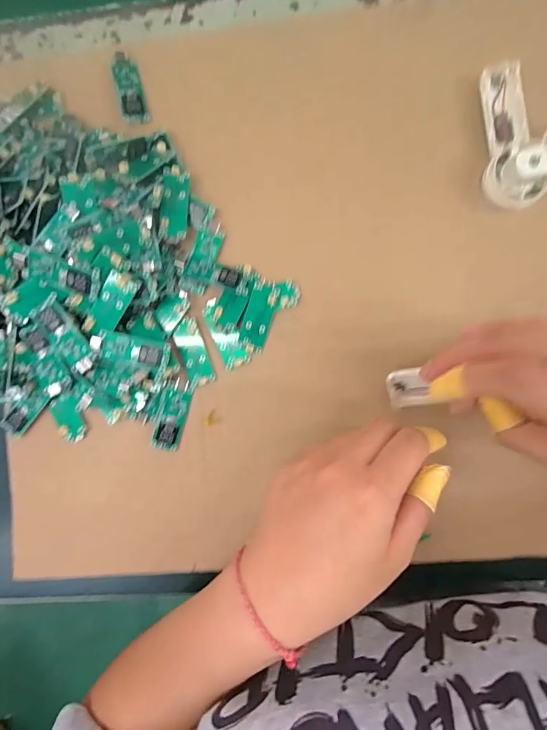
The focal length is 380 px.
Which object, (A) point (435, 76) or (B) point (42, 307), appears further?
(A) point (435, 76)

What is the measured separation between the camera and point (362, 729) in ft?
0.56

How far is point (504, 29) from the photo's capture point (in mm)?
272

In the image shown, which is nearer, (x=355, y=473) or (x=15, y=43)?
(x=355, y=473)

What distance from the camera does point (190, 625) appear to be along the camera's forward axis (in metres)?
0.23

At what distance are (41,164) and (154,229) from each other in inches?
3.10

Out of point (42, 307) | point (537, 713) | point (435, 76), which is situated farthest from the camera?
point (435, 76)

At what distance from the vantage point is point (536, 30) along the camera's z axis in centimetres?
26.9

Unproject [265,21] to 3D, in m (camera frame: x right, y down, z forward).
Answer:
(-0.006, -0.256, 0.282)

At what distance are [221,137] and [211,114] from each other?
1.8 cm

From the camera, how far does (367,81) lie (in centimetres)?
28.1

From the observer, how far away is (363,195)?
29.7 centimetres

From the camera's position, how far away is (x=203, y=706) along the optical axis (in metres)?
0.20

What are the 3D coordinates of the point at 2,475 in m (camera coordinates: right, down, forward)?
(-0.207, 0.084, 0.289)

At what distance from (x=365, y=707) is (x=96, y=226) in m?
0.30

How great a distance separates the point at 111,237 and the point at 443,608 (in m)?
0.31

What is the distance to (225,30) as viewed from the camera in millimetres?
283

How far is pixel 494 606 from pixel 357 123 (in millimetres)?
340

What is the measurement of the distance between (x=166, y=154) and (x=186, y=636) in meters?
0.32

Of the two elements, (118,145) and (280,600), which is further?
(118,145)

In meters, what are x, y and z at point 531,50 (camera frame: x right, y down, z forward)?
(0.184, -0.224, 0.269)

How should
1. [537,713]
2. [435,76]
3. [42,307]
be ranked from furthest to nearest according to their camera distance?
[435,76]
[42,307]
[537,713]

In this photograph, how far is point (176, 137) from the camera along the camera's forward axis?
27.9 cm
